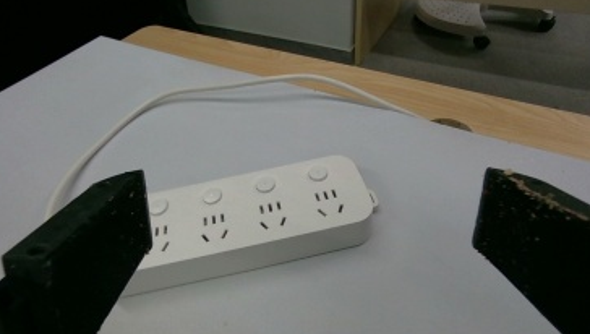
The point at 373,271 is how far from the camera? (in millimetres) Answer: 251mm.
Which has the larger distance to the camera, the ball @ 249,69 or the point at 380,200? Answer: No ball in view, so I can't say.
So how far is the strip @ 253,219 from the point at 359,164? (in millimetres) Answer: 120mm.
